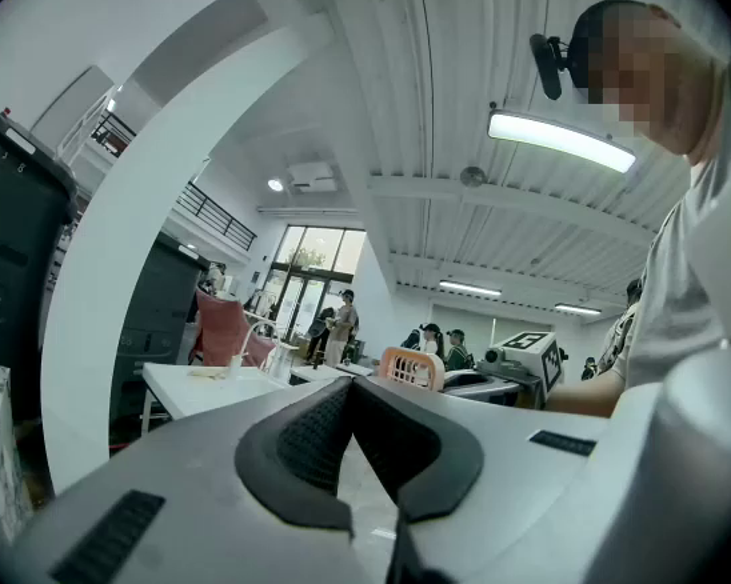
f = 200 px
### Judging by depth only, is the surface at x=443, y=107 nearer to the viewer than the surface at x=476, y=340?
Yep.

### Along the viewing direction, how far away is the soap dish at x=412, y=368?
~21 cm.

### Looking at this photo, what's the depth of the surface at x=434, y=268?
~368 cm.

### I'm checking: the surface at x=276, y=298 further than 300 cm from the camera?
Yep.

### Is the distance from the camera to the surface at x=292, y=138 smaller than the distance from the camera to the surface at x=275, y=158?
Yep.

